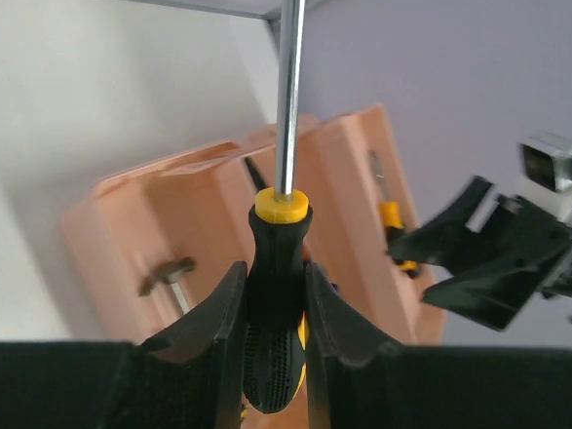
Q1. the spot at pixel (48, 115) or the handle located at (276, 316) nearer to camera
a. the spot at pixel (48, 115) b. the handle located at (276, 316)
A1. b. the handle located at (276, 316)

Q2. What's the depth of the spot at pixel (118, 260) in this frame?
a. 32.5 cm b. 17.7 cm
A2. a. 32.5 cm

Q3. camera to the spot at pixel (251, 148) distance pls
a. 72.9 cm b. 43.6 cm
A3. b. 43.6 cm

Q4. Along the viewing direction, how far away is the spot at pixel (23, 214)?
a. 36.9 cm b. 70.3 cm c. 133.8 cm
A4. a. 36.9 cm

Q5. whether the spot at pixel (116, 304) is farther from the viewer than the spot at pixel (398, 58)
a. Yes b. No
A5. b. No

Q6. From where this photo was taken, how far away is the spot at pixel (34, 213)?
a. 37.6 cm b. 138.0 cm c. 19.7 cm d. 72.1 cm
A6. a. 37.6 cm

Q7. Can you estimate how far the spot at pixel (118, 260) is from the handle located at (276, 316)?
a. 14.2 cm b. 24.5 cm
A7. b. 24.5 cm

